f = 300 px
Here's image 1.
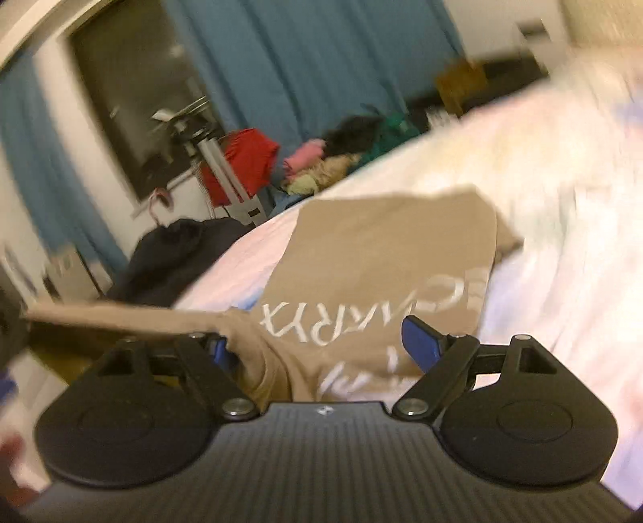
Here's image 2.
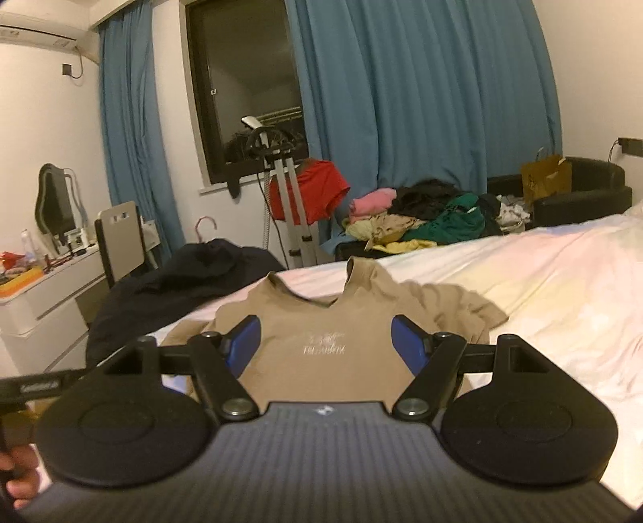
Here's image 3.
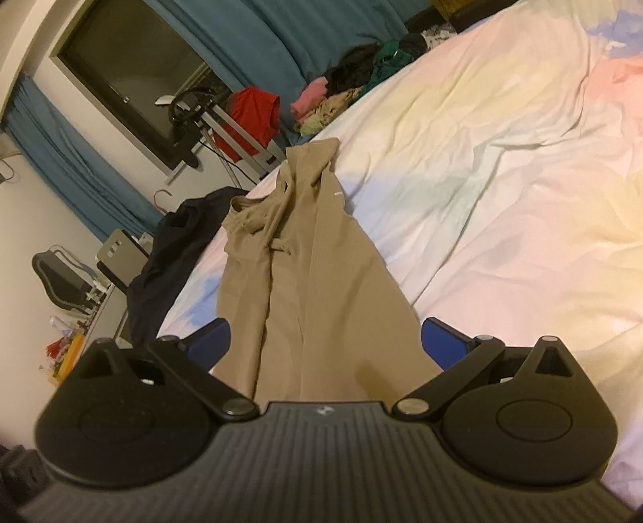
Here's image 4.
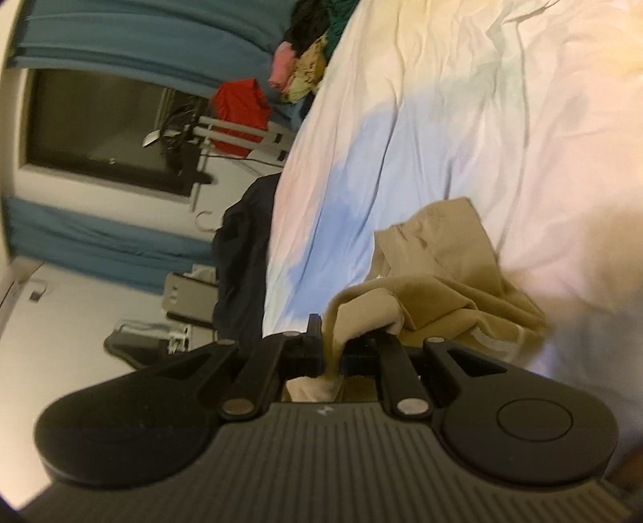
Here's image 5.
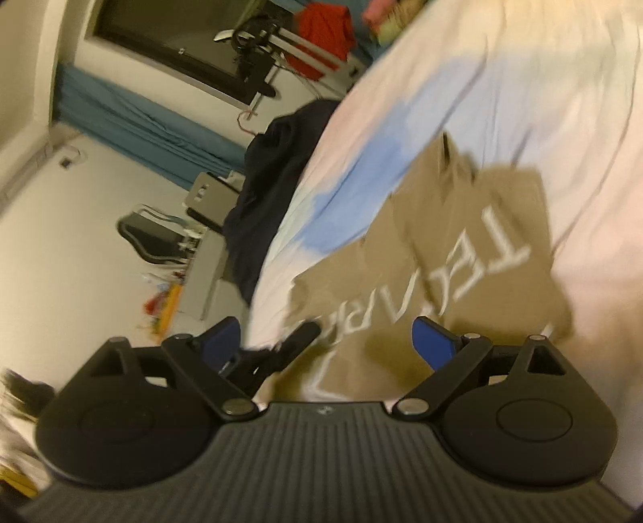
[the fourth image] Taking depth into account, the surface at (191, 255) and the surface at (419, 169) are 1915 millimeters apart.
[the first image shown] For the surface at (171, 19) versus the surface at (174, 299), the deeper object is the surface at (171, 19).
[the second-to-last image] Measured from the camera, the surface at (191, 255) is 1930 millimeters away.
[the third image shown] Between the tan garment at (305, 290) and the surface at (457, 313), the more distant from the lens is the tan garment at (305, 290).
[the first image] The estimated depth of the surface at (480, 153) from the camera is 574 millimeters.
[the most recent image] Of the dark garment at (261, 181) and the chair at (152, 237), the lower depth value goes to the dark garment.
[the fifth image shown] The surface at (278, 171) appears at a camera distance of 673 millimeters.
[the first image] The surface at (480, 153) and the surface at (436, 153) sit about 113 millimeters from each other.
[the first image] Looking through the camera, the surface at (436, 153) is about 653 millimeters away.
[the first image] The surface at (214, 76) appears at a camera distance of 1264 millimeters.
